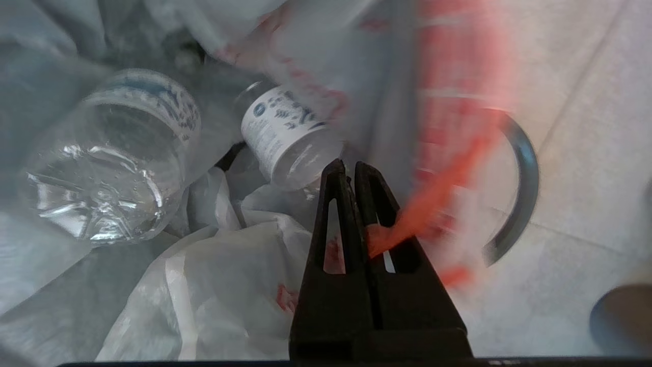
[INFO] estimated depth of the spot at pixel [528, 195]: 42cm
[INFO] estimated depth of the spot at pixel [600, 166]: 41cm
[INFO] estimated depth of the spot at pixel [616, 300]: 47cm
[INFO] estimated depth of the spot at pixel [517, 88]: 37cm
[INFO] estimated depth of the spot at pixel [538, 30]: 35cm
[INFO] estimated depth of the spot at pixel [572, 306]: 49cm
